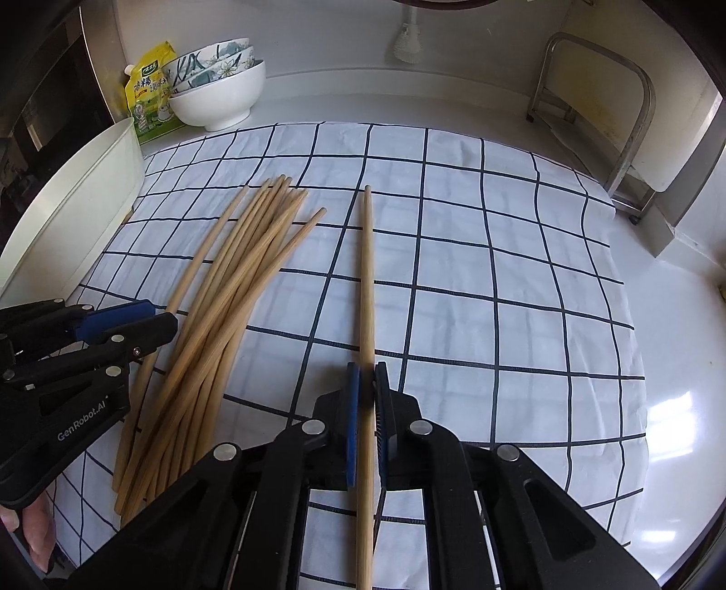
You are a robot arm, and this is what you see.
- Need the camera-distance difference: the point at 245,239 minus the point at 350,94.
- Approx. -14.8 cm.
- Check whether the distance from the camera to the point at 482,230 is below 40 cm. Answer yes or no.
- Yes.
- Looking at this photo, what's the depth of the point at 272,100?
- Approx. 31.8 cm.
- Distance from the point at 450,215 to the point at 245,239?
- Approx. 13.9 cm.
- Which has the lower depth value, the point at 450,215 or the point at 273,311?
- The point at 273,311.
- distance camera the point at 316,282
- Approx. 15.4 cm.
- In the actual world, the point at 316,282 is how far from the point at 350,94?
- Approx. 33.6 cm.
